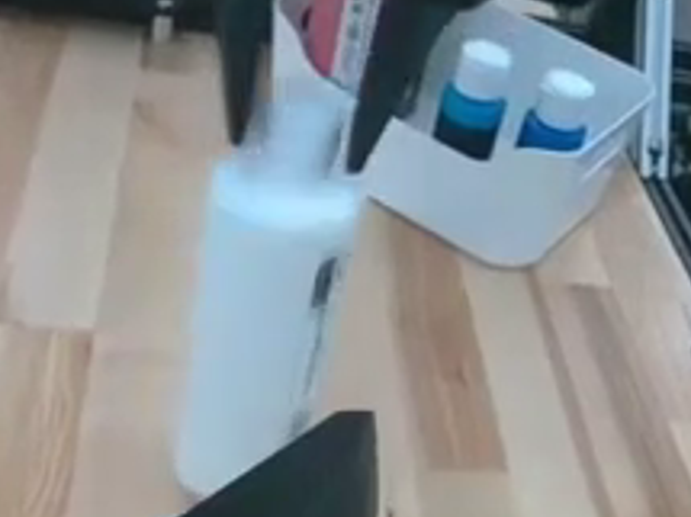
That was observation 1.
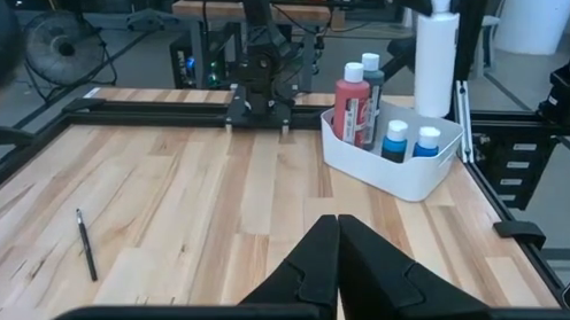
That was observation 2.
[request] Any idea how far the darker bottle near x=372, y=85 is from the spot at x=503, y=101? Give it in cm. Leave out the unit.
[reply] 295.7
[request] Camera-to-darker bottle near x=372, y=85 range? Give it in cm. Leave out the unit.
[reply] 57.2
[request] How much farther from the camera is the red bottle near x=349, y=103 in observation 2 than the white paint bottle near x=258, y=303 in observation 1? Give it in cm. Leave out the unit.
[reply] 19.9
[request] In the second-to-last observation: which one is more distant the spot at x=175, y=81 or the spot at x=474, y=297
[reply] spot at x=175, y=81
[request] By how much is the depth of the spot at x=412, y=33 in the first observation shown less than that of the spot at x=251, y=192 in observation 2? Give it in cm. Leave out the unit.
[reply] 24.0
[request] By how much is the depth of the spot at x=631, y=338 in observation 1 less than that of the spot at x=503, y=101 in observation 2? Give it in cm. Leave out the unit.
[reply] 243.8
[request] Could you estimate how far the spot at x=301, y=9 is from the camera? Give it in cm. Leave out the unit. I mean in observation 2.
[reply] 183.1
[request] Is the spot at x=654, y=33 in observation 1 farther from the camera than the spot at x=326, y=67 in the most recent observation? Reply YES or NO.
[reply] NO
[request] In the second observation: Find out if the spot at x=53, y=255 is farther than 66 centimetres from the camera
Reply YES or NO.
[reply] NO
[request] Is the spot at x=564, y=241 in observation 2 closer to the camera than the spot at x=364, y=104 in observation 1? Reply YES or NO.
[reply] NO
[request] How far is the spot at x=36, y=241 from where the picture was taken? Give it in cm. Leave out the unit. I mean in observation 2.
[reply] 47.0
